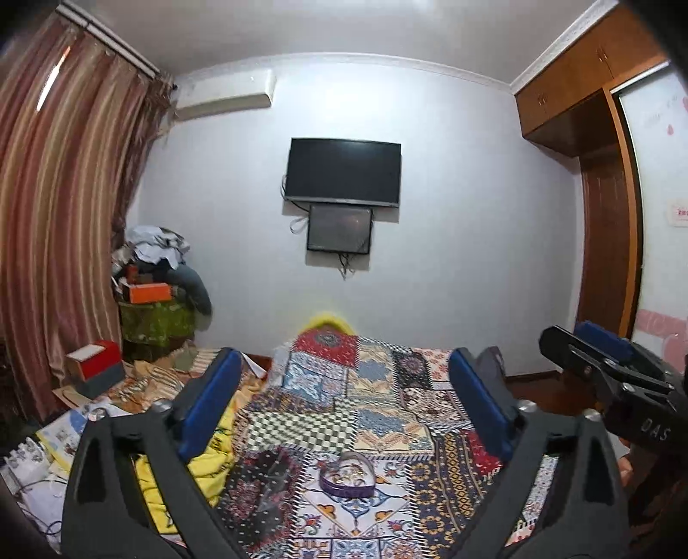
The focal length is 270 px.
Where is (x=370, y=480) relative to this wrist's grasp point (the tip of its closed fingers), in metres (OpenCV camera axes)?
(0.045, 0.320, 0.230)

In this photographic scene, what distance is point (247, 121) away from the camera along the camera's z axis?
1.616m

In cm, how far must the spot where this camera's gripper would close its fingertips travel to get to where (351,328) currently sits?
164.9

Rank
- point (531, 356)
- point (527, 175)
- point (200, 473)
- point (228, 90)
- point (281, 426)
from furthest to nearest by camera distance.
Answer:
point (531, 356) → point (527, 175) → point (228, 90) → point (281, 426) → point (200, 473)

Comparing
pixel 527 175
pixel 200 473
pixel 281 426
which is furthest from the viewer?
pixel 527 175

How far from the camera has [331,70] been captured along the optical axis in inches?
61.52

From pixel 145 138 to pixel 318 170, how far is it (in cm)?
152.8

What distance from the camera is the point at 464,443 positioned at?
458 millimetres

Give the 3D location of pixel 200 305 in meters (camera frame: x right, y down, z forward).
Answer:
(-1.011, 0.201, 1.648)

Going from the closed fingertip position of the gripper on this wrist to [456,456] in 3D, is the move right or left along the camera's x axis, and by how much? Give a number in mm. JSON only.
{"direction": "right", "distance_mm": 235}

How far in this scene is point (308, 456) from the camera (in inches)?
16.90

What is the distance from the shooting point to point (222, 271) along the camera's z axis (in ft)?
5.643

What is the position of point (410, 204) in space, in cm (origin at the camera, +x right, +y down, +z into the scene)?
(43.2, -47.7, 165.3)

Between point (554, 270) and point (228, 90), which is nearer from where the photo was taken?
point (228, 90)

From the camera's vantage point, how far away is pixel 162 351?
4.386ft

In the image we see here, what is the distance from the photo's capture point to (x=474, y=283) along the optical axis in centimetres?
169.2

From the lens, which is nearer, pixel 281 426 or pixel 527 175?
pixel 281 426

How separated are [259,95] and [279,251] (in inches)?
45.60

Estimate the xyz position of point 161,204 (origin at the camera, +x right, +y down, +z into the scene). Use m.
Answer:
(-1.455, -0.574, 1.675)

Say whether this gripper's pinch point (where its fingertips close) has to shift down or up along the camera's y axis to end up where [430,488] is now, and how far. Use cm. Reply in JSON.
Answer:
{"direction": "down", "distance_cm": 35.6}

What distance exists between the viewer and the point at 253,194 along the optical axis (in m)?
1.667

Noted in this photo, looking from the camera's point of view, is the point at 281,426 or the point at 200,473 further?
the point at 281,426

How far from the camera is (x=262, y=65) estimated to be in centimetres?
155.7

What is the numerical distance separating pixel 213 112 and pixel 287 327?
1.773 m

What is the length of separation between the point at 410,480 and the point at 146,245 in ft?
5.961

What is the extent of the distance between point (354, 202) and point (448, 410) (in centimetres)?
127.5

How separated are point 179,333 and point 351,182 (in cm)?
151.5
